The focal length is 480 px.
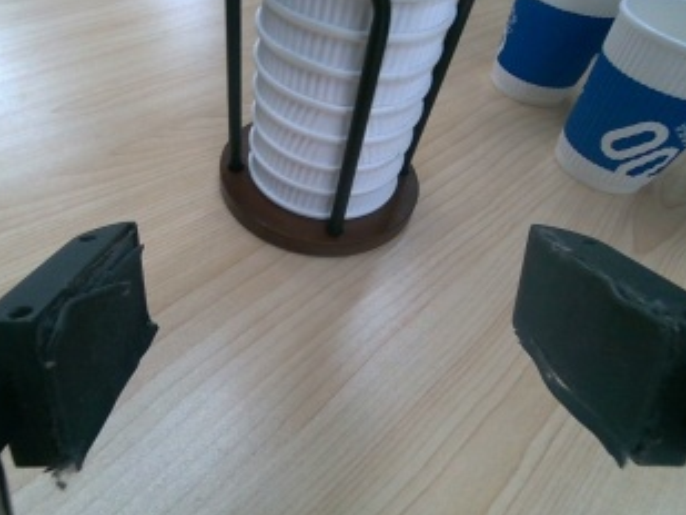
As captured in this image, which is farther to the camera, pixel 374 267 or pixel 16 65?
pixel 16 65

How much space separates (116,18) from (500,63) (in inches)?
11.48

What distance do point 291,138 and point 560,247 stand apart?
142mm

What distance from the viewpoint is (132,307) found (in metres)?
0.09

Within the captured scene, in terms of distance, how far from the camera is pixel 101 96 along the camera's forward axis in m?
0.29

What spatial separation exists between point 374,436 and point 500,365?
6.9cm

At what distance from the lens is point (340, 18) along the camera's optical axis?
0.540 ft

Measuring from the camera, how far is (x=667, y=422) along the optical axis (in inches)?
2.80

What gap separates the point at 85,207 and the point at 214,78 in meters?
0.14

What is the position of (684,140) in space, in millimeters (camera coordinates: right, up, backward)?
(189, 65, -283)

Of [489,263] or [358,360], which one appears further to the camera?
[489,263]

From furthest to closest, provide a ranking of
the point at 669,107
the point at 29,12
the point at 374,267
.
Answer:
the point at 29,12 > the point at 669,107 > the point at 374,267

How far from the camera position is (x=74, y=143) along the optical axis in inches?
10.08

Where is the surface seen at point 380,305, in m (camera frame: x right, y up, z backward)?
(0.017, -0.022, -0.224)

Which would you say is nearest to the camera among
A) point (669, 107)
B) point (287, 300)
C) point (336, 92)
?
point (336, 92)

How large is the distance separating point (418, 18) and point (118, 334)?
0.478ft

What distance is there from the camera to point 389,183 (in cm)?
24.1

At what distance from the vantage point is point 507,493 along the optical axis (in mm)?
181

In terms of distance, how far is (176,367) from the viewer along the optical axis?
0.18m

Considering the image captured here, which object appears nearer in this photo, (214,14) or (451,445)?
(451,445)

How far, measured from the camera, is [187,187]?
25.0cm

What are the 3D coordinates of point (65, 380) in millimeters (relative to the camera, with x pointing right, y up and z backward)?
(-41, -18, -68)

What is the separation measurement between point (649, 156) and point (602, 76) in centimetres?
5.3
